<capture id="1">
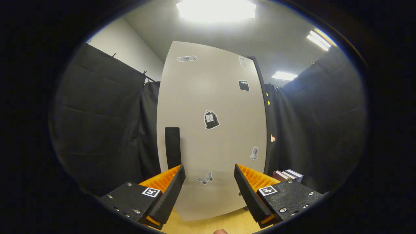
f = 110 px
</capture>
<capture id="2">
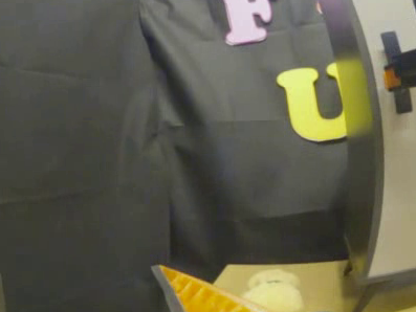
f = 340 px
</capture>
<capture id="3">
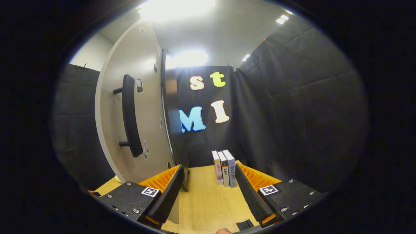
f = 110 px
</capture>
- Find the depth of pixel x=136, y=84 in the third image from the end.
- 858 millimeters
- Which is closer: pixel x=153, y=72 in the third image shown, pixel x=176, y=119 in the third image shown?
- pixel x=153, y=72 in the third image shown
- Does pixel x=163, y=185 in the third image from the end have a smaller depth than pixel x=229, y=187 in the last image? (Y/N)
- Y
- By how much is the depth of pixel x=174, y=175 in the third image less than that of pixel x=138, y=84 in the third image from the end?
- 770 millimeters
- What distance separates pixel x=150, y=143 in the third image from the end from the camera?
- 773 millimeters
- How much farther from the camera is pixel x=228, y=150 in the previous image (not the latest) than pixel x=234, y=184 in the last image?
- 856 millimeters
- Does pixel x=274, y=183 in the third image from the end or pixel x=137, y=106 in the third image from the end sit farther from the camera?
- pixel x=137, y=106 in the third image from the end
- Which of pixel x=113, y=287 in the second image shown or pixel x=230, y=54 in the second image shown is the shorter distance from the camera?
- pixel x=113, y=287 in the second image shown
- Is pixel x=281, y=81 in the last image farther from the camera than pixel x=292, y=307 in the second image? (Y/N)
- N
